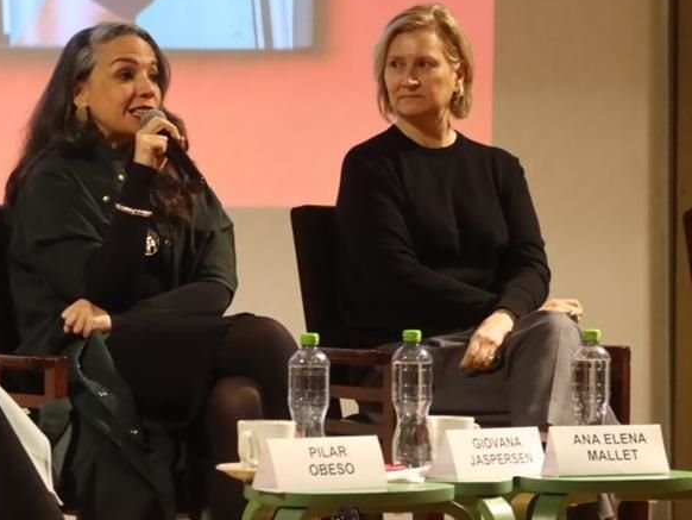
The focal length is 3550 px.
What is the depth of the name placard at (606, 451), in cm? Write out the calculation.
Edge pixels: (545, 451), (665, 450)
Physical size ≈ 19.5 cm
Size in the image = √((665 − 545)² + (451 − 450)²) = 120 px
Distance = focal length × physical size ÷ size in the image = 3550 × 19.5 ÷ 120 = 576.9 cm
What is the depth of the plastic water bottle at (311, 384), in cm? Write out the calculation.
Edge pixels: (308, 331), (307, 437)
Physical size ≈ 18.3 cm
Size in the image = √((308 − 307)² + (437 − 331)²) = 106 px
Distance = focal length × physical size ÷ size in the image = 3550 × 18.3 ÷ 106 = 612.9 cm
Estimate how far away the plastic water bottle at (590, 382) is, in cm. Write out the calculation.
Edge pixels: (591, 328), (591, 425)
Physical size ≈ 17.9 cm
Size in the image = 425 − 328 = 97 px
Distance = focal length × physical size ÷ size in the image = 3550 × 17.9 ÷ 97 = 655.1 cm
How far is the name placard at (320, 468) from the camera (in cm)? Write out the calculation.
Edge pixels: (256, 469), (385, 465)
Physical size ≈ 19.2 cm
Size in the image = √((385 − 256)² + (469 − 465)²) = 129 px
Distance = focal length × physical size ÷ size in the image = 3550 × 19.2 ÷ 129 = 528.4 cm
